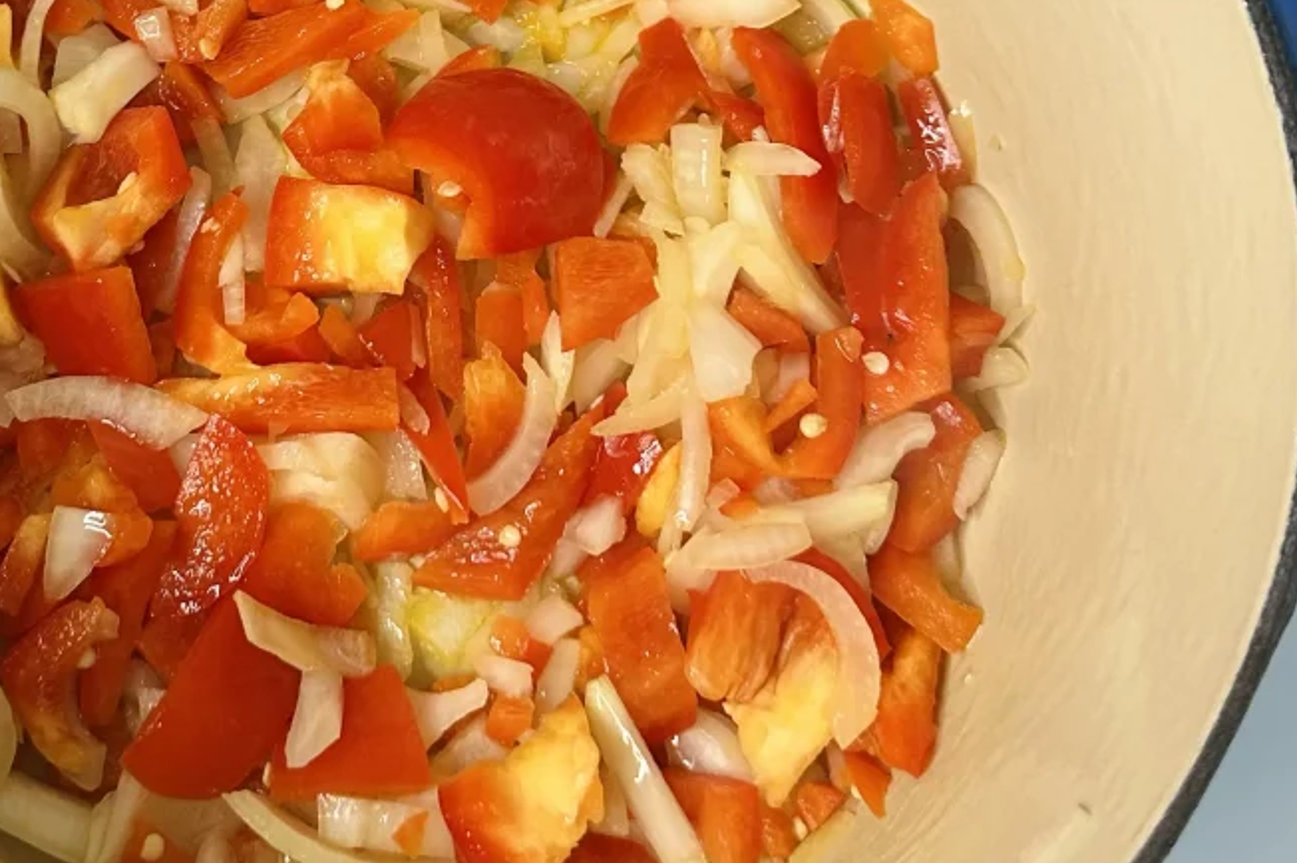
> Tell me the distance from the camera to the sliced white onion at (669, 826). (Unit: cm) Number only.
39.3
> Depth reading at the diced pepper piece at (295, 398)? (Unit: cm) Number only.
40.6
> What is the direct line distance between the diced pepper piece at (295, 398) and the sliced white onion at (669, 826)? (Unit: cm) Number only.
9.5
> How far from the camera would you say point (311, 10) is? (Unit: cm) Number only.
42.2
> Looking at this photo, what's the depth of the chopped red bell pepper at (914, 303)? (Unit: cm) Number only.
40.9
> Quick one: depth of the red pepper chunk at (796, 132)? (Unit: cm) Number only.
42.2
